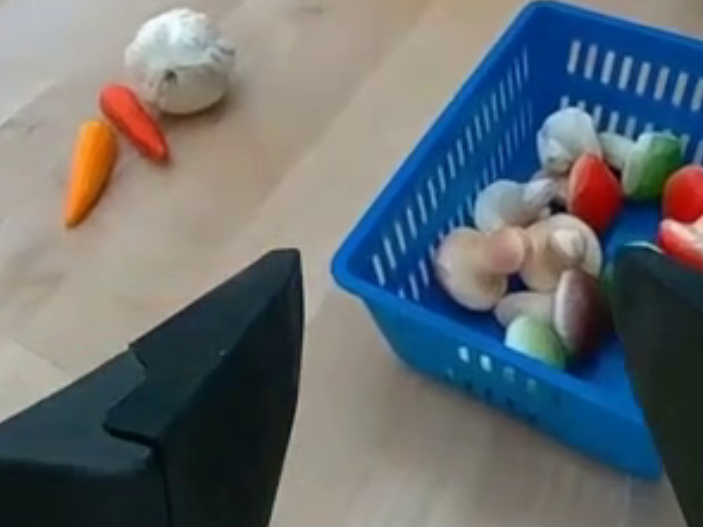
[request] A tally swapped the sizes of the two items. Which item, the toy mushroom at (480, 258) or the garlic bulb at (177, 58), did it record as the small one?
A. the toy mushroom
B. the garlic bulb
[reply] B. the garlic bulb
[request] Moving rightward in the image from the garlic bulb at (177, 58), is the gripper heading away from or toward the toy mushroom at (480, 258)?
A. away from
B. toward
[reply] B. toward
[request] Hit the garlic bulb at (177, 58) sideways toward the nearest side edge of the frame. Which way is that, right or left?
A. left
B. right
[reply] A. left
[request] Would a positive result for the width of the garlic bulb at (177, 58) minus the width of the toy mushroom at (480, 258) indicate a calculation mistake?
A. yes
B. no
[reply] B. no
